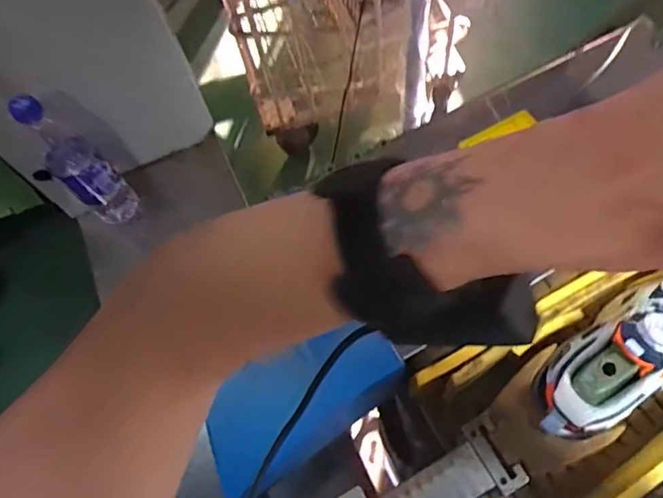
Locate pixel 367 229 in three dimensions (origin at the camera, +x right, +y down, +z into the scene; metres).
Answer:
(0.014, -0.007, 0.191)

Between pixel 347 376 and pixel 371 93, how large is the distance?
113.8 centimetres

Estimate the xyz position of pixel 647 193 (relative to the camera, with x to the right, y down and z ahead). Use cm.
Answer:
(8.6, -1.5, 13.6)

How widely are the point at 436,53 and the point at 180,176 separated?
0.920m

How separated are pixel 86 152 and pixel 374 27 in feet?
2.672

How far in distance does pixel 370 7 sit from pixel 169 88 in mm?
608

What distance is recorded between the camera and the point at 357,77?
1363 millimetres

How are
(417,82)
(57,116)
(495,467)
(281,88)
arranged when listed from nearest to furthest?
(495,467), (57,116), (417,82), (281,88)

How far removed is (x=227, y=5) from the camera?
4.422 feet

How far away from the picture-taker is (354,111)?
143.0 cm

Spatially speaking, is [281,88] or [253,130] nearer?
[281,88]

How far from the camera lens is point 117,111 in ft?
2.521

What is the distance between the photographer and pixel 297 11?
1.277 metres

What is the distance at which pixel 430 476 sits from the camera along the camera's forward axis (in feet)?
1.312

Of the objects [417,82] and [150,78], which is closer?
[150,78]

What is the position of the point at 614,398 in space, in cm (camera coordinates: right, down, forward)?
(22.4, 11.8, 39.6)

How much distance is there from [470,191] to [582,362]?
1.016 ft

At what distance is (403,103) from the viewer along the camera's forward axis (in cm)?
126.0

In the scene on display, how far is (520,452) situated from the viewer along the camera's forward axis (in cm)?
40.5

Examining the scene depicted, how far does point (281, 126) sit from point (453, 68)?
1.647 feet

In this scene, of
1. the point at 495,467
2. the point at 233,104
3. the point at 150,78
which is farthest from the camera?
the point at 233,104

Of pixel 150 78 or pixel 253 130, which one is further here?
pixel 253 130

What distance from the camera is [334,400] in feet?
1.334
